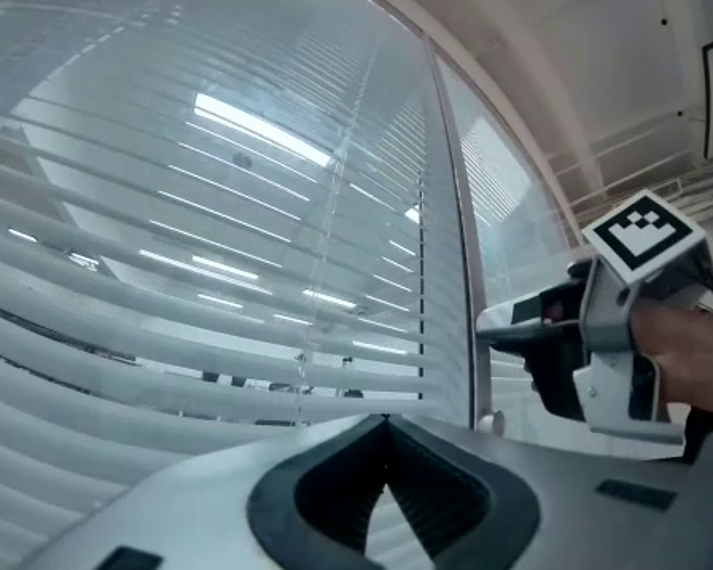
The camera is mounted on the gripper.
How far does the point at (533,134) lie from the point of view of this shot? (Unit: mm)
about 1828 millimeters
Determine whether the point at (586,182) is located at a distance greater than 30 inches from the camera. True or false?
true
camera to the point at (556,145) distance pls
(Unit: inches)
about 71.1 inches
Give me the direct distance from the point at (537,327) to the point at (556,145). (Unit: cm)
about 294.7 centimeters
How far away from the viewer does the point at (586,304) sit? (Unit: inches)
about 3.9 inches
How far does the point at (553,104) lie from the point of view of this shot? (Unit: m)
about 1.463 meters
